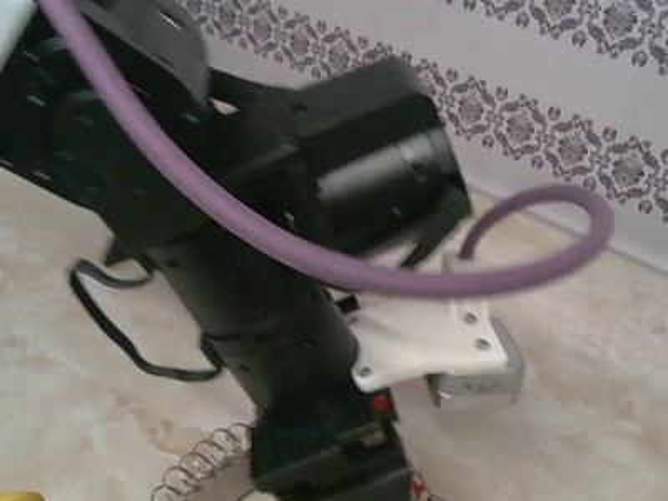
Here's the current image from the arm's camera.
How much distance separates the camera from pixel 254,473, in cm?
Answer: 27.9 centimetres
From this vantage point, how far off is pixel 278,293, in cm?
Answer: 24.0 centimetres
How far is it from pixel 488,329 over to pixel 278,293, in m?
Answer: 0.111 metres
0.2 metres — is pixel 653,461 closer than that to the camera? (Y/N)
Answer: N
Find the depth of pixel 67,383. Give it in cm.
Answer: 43.7 centimetres
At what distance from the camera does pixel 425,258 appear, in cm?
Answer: 25.5 centimetres
